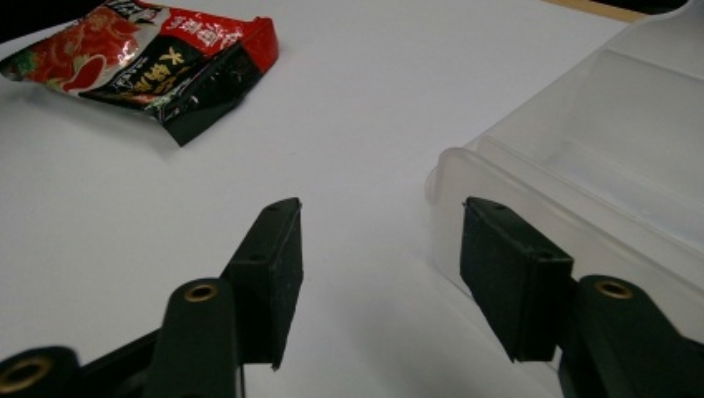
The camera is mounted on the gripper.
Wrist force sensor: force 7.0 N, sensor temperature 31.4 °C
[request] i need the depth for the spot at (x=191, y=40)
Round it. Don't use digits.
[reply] Thirty-two centimetres
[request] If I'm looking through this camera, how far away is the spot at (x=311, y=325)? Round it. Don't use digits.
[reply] Seventeen centimetres
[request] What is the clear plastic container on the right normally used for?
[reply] It is normally used for holding or storing things.
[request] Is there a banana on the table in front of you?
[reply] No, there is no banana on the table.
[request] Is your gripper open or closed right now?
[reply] Your gripper is open.
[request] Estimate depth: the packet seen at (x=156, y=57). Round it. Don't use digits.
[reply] Thirty-one centimetres
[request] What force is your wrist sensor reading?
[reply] Your wrist sensor is reading a force of 7.0 N.
